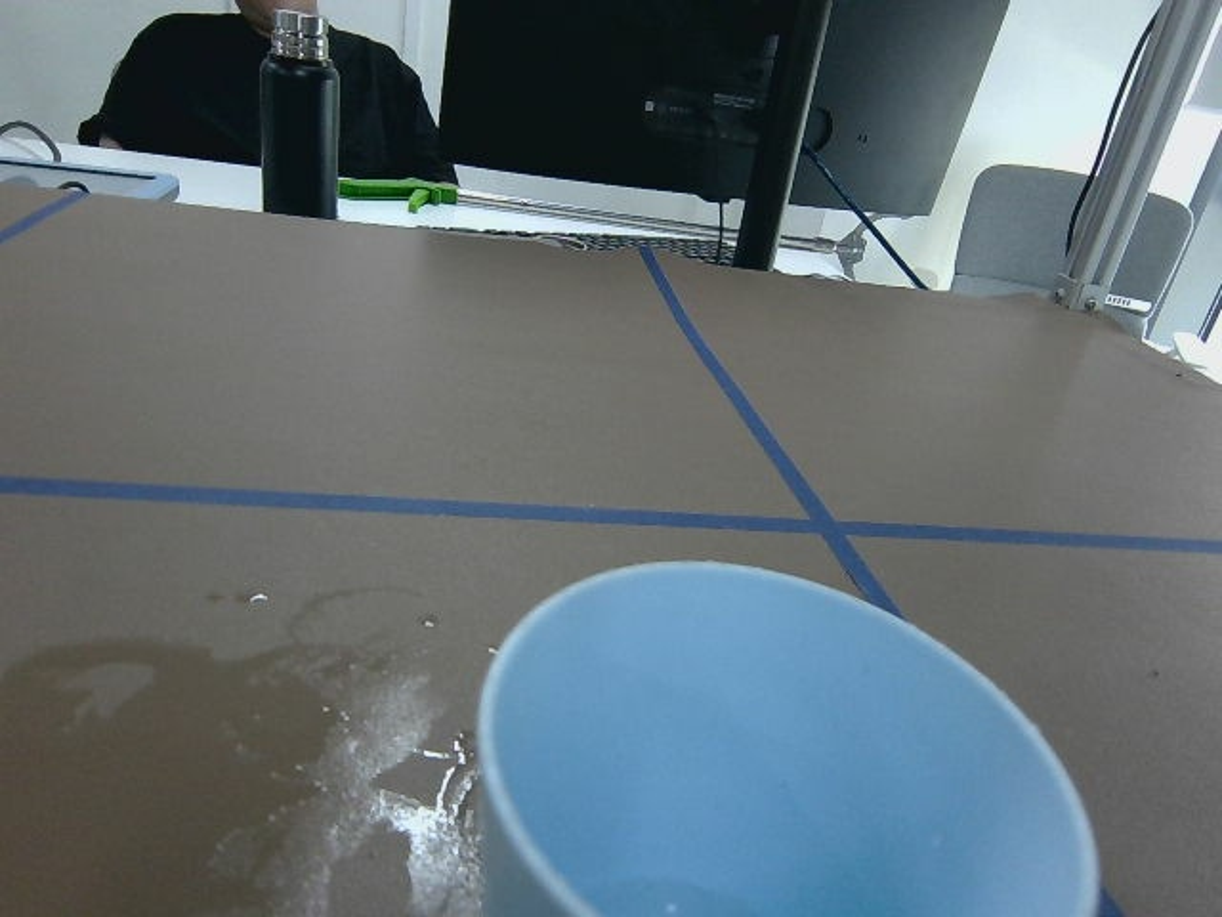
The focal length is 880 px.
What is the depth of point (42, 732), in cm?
19.8
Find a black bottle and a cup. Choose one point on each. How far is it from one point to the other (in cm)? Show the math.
Black bottle: at (298, 81), depth ≈ 79.2 cm
Cup: at (718, 740), depth ≈ 15.8 cm
Offset in the image plane ≈ 49.1 cm
Depth offset = 79.2 − 15.8 = 63.4 cm
Distance = √(offset in the image plane² + depth offset²) = √(49.1² + 63.4²) = 80.2 cm
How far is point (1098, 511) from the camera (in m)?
0.399
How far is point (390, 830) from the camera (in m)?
0.191
